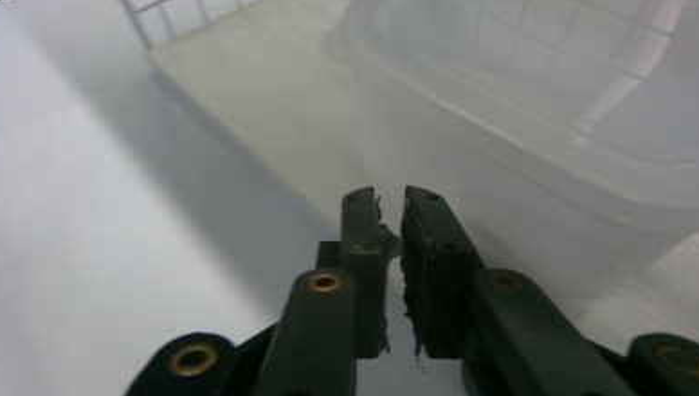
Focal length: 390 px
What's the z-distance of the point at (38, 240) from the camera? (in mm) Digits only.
178
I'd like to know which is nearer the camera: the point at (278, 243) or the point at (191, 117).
point at (278, 243)
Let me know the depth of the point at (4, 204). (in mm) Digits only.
191
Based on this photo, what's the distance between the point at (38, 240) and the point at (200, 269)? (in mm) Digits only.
80
